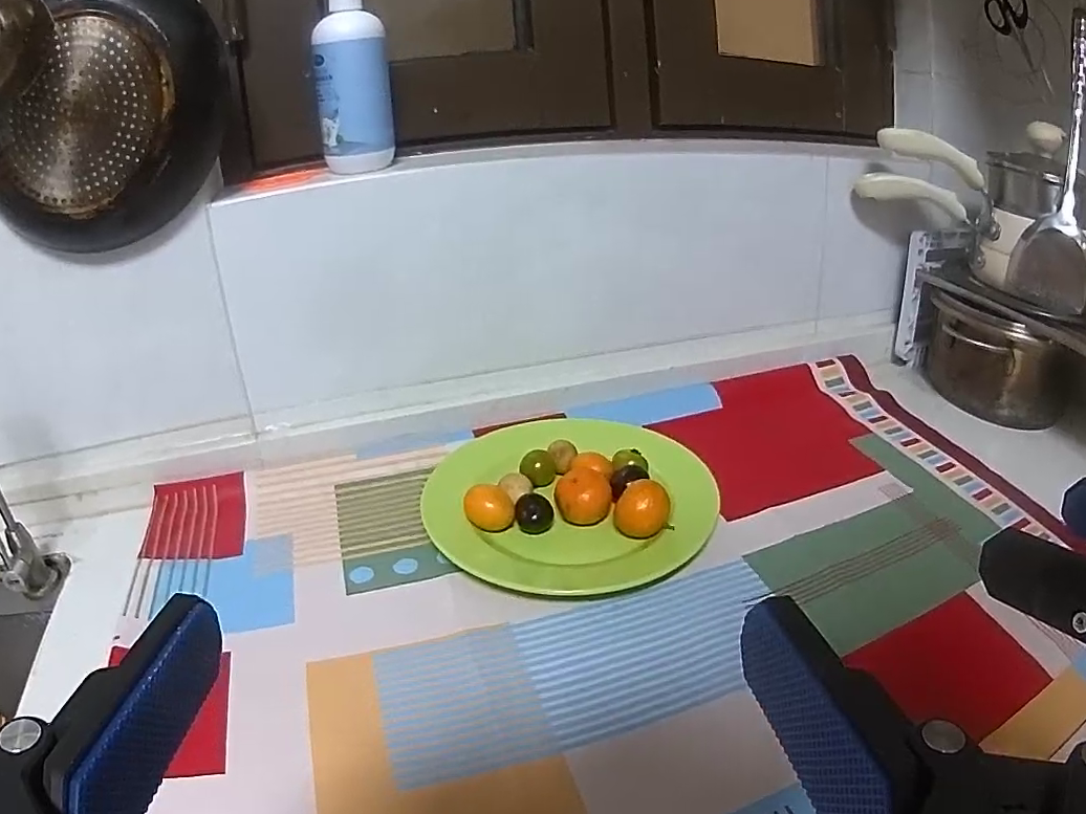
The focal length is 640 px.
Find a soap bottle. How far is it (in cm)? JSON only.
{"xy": [351, 69], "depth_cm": 43.6}
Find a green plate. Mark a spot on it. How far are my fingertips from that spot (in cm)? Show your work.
Where the fingertips would meet: pixel (479, 585), depth ≈ 13.1 cm
Green plate: pixel (572, 561), depth ≈ 42.3 cm
Forward = object depth - fingertip depth = 42.3 - 13.1 = 29.2 cm
Right of the fingertips ≈ 6.2 cm
Down from the fingertips ≈ 6.1 cm
Straight-line distance = √(forward² + right² + down²) = √(29.2² + 6.2² + 6.1²) = 30.5 cm
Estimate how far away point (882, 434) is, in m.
0.53
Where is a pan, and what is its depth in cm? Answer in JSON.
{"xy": [89, 159], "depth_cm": 37.5}
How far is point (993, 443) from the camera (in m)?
0.49
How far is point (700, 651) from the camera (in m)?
0.35
